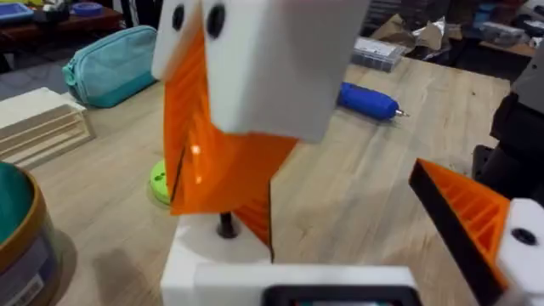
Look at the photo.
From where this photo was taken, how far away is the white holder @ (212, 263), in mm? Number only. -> 113
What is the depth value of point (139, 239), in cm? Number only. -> 33.7
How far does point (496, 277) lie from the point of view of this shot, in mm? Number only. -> 82
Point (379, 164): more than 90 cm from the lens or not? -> No.
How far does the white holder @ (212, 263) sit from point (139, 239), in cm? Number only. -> 25.9
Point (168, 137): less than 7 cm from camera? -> No.
